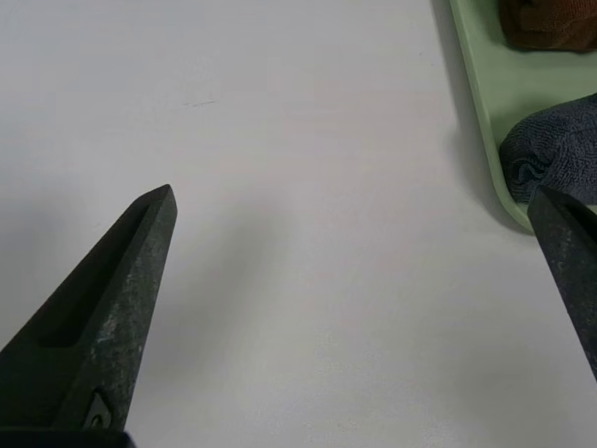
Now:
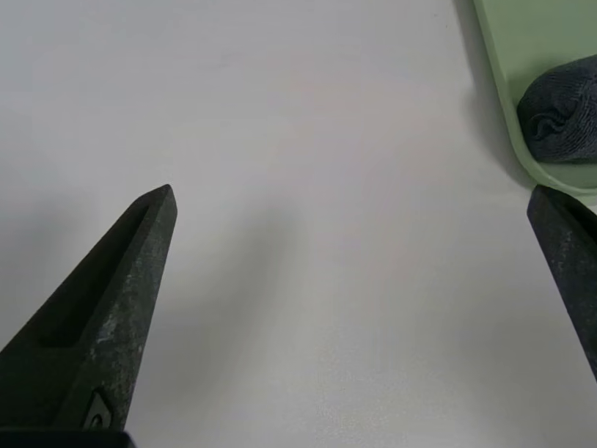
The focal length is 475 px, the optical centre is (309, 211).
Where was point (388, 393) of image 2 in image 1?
[368, 435]
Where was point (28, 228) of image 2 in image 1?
[18, 276]
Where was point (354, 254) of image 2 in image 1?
[337, 298]
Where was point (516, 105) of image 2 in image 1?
[498, 147]
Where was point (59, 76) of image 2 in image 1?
[48, 123]
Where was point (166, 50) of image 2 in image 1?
[153, 94]
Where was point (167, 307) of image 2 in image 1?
[153, 353]
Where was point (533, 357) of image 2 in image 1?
[511, 398]
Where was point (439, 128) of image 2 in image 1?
[423, 169]
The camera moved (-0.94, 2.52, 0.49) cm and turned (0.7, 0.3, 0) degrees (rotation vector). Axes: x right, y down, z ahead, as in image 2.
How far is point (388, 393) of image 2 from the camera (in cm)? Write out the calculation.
Same point in image 1: (368, 435)
Lens distortion: small
With the camera's turn undone = (368, 435) rotated by (-0.7, -0.3, 0) degrees = (366, 442)
Disparity in y = 442 - 393 = 49 px
Pixels from centre = 442 - 211 = 231 px
Depth = (focal length * move down - pixels from centre * move ahead) / disparity = (475 * 2.52 - 231 * 0.49) / 49 = (1197 - 113.19) / 49 = 1083.81 / 49 = 22.1 cm
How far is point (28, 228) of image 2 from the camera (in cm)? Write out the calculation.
Same point in image 1: (18, 276)
Lens distortion: small
With the camera's turn undone = (18, 276) rotated by (-0.7, -0.3, 0) degrees = (14, 282)
Disparity in y = 282 - 228 = 54 px
Pixels from centre = 282 - 211 = 71 px
Depth = (focal length * move down - pixels from centre * move ahead) / disparity = (475 * 2.52 - 71 * 0.49) / 54 = (1197 - 34.79) / 54 = 1162.21 / 54 = 21.5 cm
